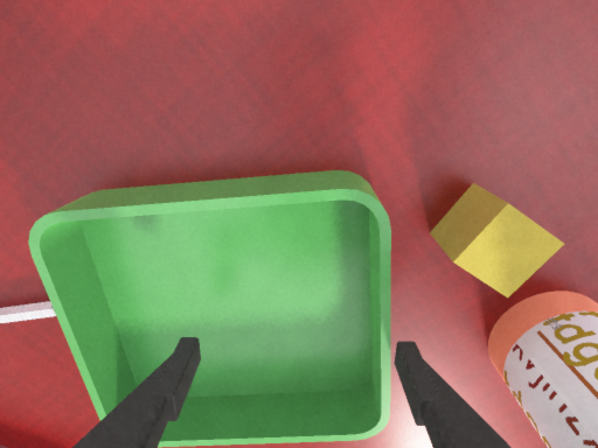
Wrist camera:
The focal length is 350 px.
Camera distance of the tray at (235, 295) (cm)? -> around 15.7 cm
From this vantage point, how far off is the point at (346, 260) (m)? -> around 0.148 m
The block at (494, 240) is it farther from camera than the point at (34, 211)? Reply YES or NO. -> NO
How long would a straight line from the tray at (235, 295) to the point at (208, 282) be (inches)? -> around 0.5 in
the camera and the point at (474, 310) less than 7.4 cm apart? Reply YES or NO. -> NO
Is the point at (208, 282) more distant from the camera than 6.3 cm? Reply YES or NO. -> YES
